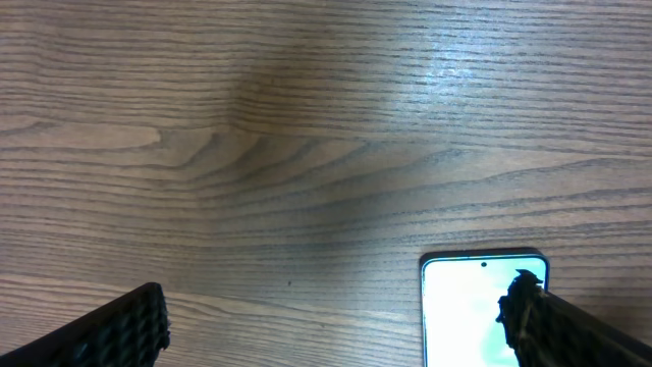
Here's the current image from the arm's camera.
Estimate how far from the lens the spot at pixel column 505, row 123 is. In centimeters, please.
The camera is 18.7 cm from the spot at pixel column 505, row 123.
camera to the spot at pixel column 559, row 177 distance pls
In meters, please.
Close to 0.192 m.
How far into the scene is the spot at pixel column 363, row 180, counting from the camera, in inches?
Looks like 8.1 in.
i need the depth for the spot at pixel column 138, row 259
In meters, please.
I'd say 0.243 m.
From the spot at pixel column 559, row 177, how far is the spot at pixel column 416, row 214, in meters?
Best guess: 0.085 m.
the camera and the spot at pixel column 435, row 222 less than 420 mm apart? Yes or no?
Yes.
